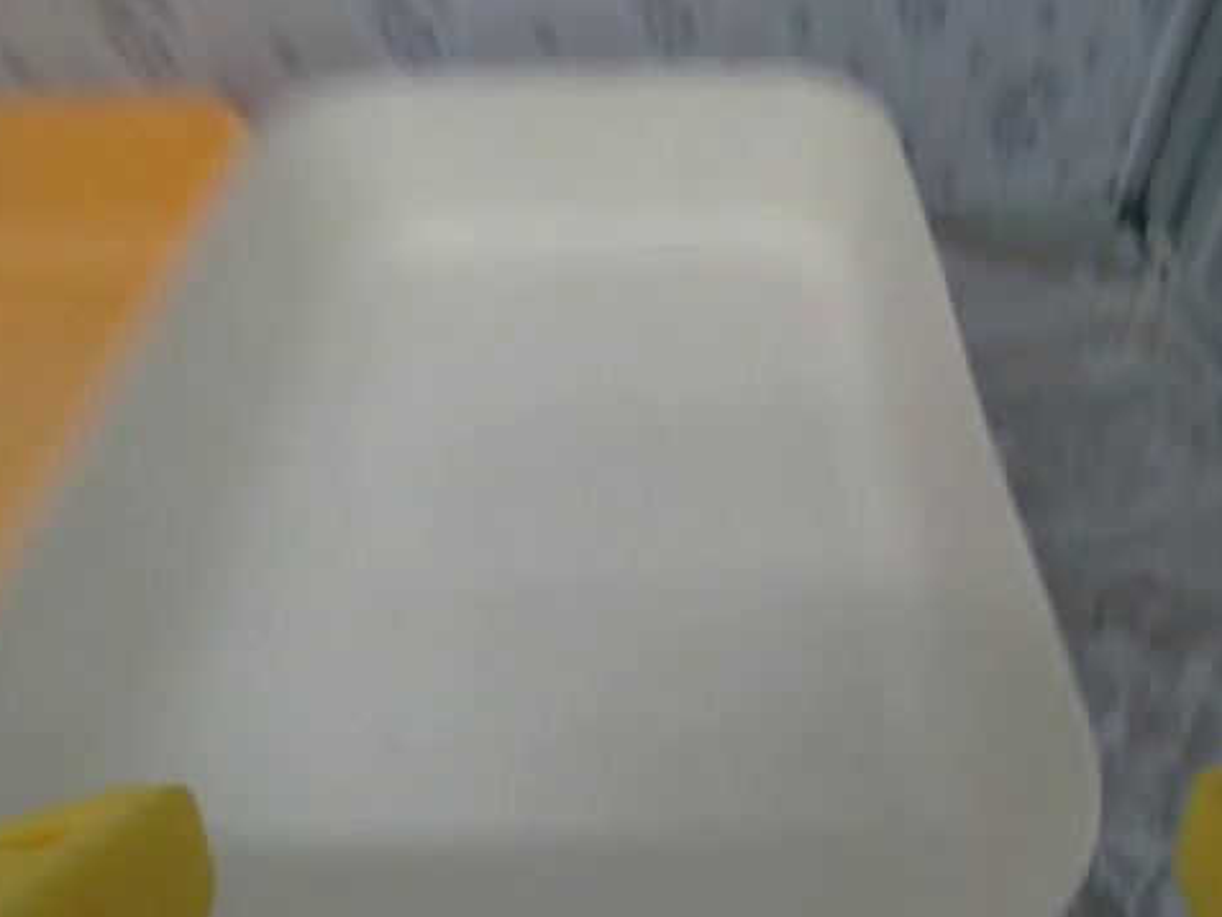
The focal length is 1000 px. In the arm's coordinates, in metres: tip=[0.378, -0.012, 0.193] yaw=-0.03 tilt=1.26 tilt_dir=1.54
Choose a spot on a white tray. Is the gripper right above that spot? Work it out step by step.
White tray: pixel (534, 534)
Where the gripper would land: below the picture
Offset right in the picture ≈ -0.054 m
Offset up in the picture ≈ 0.189 m
Picture right, in the arm's axes = (cos(yaw), sin(yaw)) = (cos(-0.03), sin(-0.03)) = (1.000, -0.030)
Picture up, in the arm's axes = (-sin(yaw), cos(yaw)) = (0.030, 1.000)
Move = offset right * picture right + offset up * picture up = -0.054 * (1.000, -0.030) + 0.189 * (0.030, 1.000) = (-0.048, 0.191) m
Target = tip + move = (0.378, -0.012) + (-0.048, 0.191) = (0.330, 0.179) m
Distance to move = sqrt((-0.048)^2 + 0.191^2) = 0.197 m
Lined up (within 0.02 m)? 0.197 >= 0.02, so no
